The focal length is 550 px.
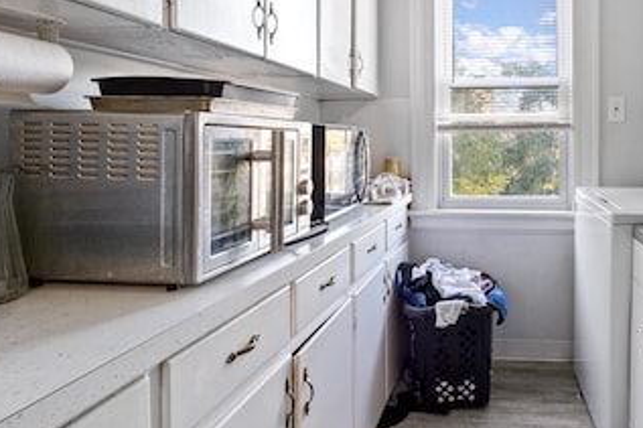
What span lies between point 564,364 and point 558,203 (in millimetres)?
821

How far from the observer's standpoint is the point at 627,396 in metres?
1.87

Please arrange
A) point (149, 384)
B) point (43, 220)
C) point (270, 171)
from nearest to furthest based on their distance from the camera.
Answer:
point (149, 384), point (43, 220), point (270, 171)

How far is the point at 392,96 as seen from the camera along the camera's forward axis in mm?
2881

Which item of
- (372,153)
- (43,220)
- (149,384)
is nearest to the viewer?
(149,384)

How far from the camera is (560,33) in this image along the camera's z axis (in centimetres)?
261

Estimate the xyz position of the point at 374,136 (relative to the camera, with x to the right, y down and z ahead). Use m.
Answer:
(0.30, -0.43, 2.94)

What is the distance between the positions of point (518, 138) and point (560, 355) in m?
1.15

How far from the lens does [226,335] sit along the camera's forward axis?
41.3 inches

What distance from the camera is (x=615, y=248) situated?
1785 millimetres

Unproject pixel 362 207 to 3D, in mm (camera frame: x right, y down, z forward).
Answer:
(186, -34, 2313)

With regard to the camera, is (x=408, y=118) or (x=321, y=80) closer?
(x=321, y=80)

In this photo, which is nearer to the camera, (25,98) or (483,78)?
(25,98)

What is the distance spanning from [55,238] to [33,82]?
30 cm

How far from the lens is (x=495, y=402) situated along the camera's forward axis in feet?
8.03

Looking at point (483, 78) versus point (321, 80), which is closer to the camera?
point (321, 80)

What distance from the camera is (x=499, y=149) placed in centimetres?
281

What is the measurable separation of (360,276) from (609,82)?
5.69 ft

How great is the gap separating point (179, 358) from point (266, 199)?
1.66 ft

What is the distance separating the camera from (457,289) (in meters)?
2.43

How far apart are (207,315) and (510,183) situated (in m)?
2.22

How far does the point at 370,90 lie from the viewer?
106 inches

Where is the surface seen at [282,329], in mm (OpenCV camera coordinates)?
(-69, 244, 1285)
